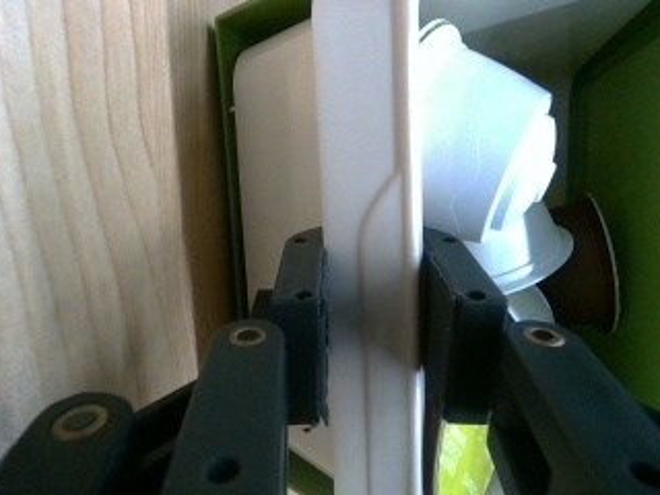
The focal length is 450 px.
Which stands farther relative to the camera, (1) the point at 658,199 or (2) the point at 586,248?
(2) the point at 586,248

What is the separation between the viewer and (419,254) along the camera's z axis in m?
0.081

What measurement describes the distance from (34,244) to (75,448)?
0.138 ft

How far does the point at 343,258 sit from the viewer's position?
83 millimetres

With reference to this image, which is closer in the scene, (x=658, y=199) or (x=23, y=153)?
(x=23, y=153)

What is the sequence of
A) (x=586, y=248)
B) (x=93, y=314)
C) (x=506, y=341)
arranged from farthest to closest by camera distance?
(x=586, y=248)
(x=93, y=314)
(x=506, y=341)

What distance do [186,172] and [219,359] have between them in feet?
0.233

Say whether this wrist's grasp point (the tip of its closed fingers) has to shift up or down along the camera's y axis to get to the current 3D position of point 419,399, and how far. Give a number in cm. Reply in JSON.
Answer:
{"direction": "down", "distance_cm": 2.2}

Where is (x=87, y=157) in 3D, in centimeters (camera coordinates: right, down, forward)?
(-4.8, -1.8, 8.8)

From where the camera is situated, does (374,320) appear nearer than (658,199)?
Yes

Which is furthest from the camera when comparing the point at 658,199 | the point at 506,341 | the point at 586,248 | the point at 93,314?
the point at 586,248

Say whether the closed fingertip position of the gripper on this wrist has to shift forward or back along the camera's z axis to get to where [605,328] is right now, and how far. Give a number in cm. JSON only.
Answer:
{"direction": "forward", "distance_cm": 3.6}

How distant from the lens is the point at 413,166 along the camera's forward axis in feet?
0.252

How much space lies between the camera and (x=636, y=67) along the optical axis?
13.6 centimetres

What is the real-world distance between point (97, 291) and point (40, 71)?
1.67 inches

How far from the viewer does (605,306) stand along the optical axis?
0.474ft

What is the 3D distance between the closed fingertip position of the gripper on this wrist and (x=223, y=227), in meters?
0.048

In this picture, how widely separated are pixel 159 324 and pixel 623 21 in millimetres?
162

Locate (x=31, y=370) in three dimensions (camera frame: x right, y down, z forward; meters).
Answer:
(-0.052, 0.021, 0.077)

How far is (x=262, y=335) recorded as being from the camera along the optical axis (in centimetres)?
6.9

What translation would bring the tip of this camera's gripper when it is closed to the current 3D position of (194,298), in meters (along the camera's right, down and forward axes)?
(-0.045, 0.008, 0.013)

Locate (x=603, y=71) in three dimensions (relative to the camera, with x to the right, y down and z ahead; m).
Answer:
(0.099, -0.064, 0.162)

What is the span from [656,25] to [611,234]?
64 mm

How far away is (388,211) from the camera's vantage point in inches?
3.10

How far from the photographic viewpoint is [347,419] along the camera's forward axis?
88mm

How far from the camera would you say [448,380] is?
73mm
